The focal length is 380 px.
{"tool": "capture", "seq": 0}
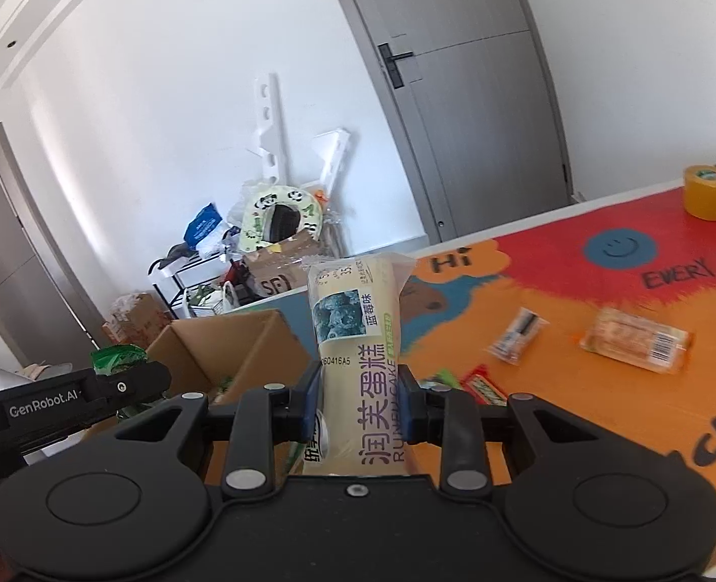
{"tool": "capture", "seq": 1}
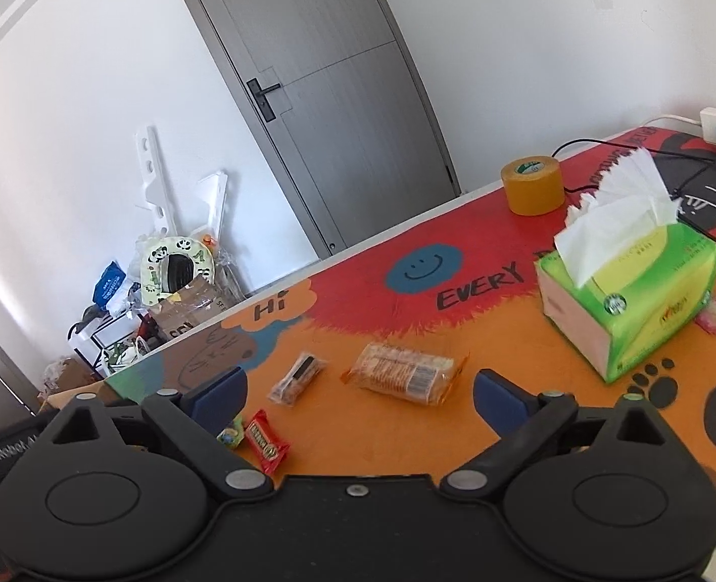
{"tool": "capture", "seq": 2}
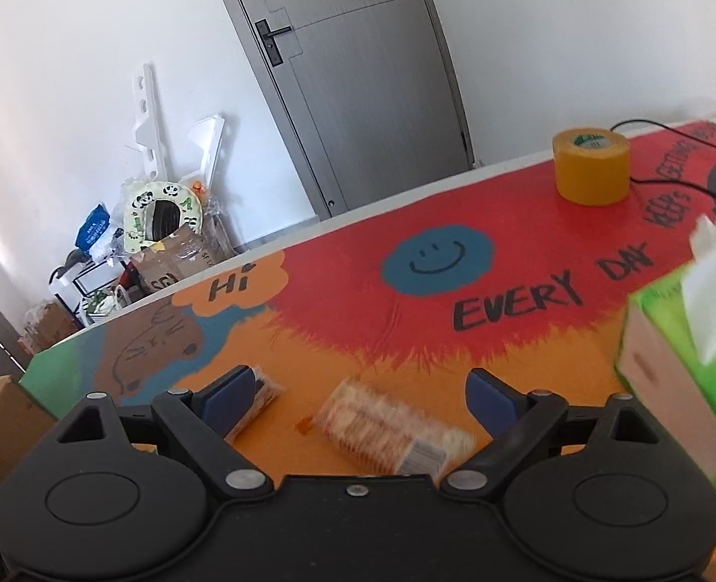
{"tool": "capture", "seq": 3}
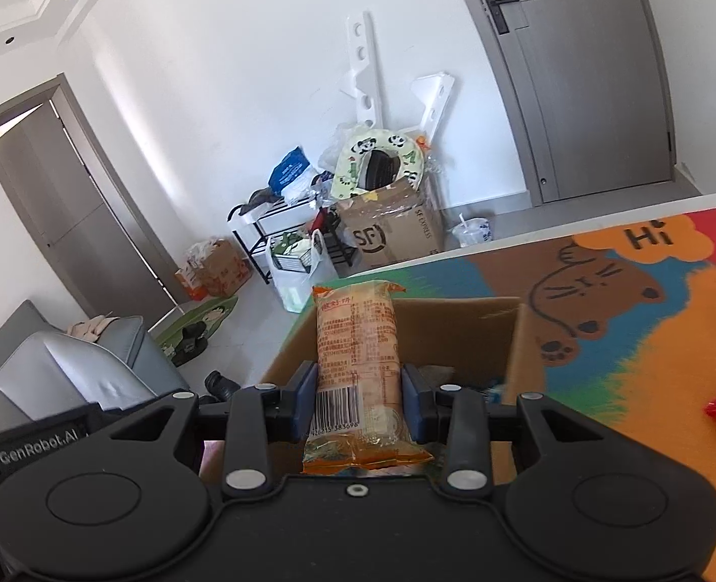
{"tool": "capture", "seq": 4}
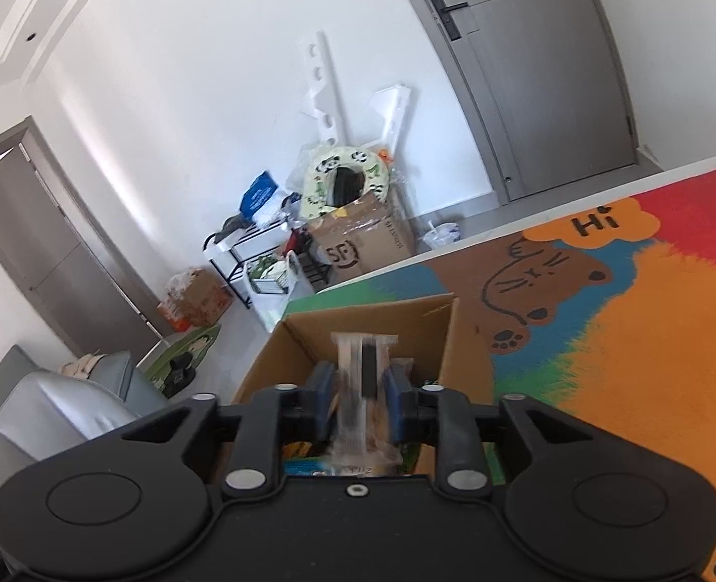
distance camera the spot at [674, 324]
Close to 22.1 cm.
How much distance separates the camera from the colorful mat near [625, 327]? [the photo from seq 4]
25.0 cm, roughly.
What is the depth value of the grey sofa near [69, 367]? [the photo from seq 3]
I'd estimate 59.5 cm.
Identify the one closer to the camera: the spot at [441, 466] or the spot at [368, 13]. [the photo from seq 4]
The spot at [441, 466] is nearer the lens.
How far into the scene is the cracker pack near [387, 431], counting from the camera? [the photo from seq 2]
Looks like 17.5 cm.
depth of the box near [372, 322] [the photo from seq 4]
Looks like 27.1 cm.
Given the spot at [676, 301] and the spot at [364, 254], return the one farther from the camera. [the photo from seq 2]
The spot at [364, 254] is the farther one.
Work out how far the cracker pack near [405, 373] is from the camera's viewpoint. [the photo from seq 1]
Its depth is about 28.3 cm.
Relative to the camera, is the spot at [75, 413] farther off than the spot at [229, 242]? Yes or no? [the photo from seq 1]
No.
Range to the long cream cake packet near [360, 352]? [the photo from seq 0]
Depth: 13.2 cm.
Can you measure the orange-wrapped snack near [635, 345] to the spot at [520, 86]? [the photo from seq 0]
They're about 174.1 cm apart.
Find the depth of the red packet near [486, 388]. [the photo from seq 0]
Around 26.7 cm.
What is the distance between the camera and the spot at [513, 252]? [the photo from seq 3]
Close to 39.4 cm.
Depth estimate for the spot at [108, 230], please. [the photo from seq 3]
Approximately 220.2 cm.
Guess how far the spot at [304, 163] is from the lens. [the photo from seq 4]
Looks like 154.5 cm.
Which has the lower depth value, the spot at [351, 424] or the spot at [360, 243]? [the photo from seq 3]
Looks like the spot at [351, 424].
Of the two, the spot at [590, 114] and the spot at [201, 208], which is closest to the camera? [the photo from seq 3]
the spot at [590, 114]
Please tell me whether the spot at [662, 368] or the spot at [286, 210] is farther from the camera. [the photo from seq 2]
That would be the spot at [286, 210].
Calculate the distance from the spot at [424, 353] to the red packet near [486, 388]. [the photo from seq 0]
That's roughly 9.4 cm.
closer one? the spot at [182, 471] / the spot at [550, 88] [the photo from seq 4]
Should be the spot at [182, 471].
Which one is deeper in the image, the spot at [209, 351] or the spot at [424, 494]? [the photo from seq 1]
It's the spot at [209, 351].
